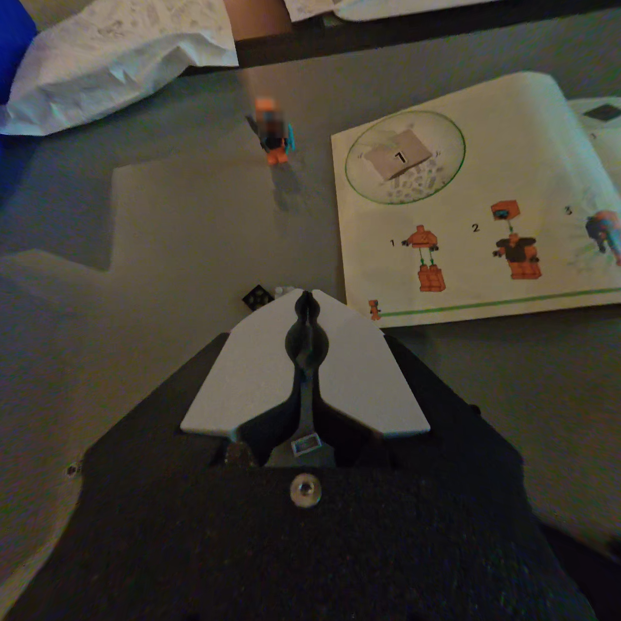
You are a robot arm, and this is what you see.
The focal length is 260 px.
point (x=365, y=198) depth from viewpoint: 0.195 m
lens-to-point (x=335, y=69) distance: 0.256 m
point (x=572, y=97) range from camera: 0.222 m
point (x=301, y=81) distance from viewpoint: 0.254 m
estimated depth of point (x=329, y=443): 0.075 m
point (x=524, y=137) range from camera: 0.175 m
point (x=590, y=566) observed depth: 0.114 m
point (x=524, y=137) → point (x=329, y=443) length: 0.230 m
